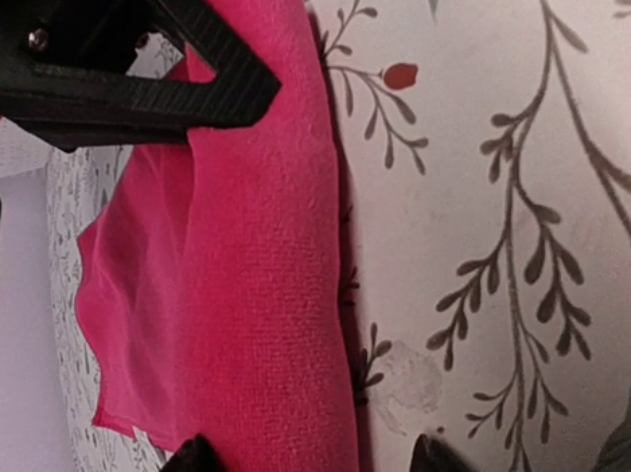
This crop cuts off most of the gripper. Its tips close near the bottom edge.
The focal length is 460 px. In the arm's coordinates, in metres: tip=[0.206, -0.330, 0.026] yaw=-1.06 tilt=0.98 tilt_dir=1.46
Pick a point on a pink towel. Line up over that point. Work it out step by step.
Pink towel: at (207, 299)
Going straight down, the gripper lands at: (311, 460)
Gap right in the picture ~ -0.015 m
Gap up in the picture ~ 0.037 m
Picture right, in the arm's axes = (cos(yaw), sin(yaw)) = (cos(-1.06), sin(-1.06)) = (0.489, -0.872)
Picture up, in the arm's axes = (-sin(yaw), cos(yaw)) = (0.872, 0.489)
Move = gap right * picture right + gap up * picture up = -0.015 * (0.489, -0.872) + 0.037 * (0.872, 0.489) = (0.025, 0.031) m
Target = tip + move = (0.206, -0.330) + (0.025, 0.031) = (0.231, -0.299) m
Length of the move = sqrt(0.025**2 + 0.031**2) = 0.040 m
Lined up already (within 0.02 m)? 0.040 >= 0.02, so no
